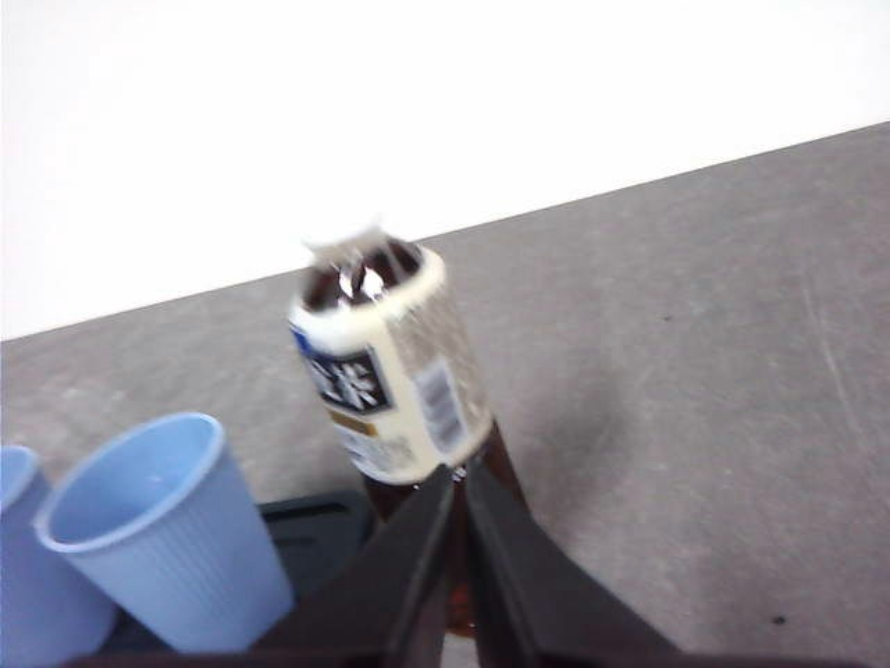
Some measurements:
A cursor meant for the dark bottle @ x=388, y=383 was placed on the cup @ x=167, y=537 by mistake. Which direction, as seen in this photo, corrects it: right or left? Return JSON.
=> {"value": "right"}
If a divider were set up midway between the dark bottle @ x=388, y=383 and the cup @ x=167, y=537, which compartment would the cup @ x=167, y=537 end up in, from the camera's view: left or right? Return JSON.
=> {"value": "left"}
